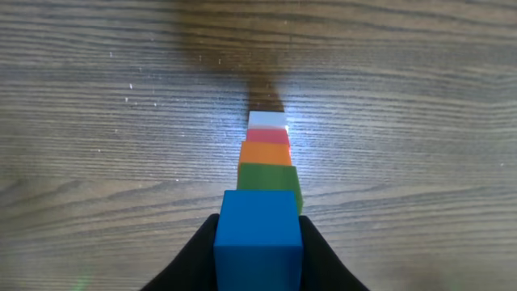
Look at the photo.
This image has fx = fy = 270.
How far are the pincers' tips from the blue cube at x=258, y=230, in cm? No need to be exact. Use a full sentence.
Distance from the claw tips to the blue cube at x=258, y=230 is estimated at 2 centimeters.
